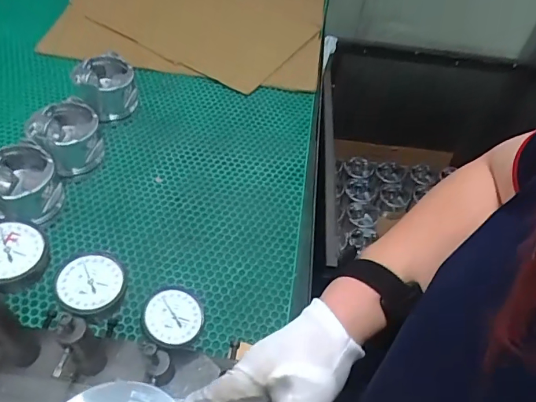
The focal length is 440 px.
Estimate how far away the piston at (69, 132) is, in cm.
69.7
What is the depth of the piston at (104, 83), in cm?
80.4
